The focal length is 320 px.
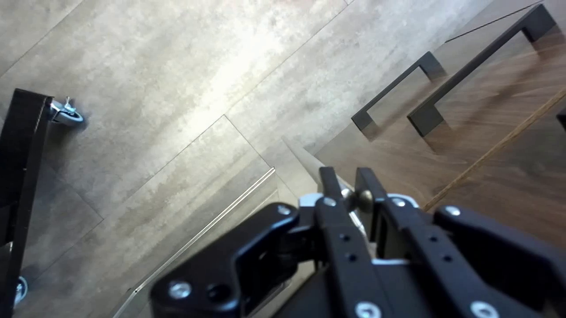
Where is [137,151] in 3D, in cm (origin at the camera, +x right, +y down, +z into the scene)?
(-41.2, -2.4, 90.2)

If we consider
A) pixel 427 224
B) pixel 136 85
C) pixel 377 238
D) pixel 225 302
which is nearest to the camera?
pixel 225 302

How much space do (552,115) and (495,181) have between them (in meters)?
0.076

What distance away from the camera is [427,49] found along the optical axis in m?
0.915

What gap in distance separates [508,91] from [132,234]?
94.1cm

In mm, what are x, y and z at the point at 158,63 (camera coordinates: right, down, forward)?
(-343, -262, 876)

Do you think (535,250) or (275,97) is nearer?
(535,250)

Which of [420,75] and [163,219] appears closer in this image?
[420,75]

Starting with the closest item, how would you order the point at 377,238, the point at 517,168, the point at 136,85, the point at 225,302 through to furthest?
the point at 225,302, the point at 377,238, the point at 517,168, the point at 136,85

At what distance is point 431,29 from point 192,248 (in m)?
0.866

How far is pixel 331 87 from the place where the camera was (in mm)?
912

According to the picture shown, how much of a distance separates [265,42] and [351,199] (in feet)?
2.646

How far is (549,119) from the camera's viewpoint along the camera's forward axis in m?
0.257

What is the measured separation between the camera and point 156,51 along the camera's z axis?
2.860ft

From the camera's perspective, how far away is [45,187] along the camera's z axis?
898 mm

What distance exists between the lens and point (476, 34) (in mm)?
659

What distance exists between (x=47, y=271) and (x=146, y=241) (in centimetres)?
29.3

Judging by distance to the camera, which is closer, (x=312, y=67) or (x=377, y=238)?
(x=377, y=238)

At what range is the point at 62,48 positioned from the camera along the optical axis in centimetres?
85.4

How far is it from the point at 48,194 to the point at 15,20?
0.463m

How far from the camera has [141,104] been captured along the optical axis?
887mm

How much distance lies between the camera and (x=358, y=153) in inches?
22.14

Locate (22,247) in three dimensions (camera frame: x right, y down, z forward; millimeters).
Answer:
(-652, 218, 805)
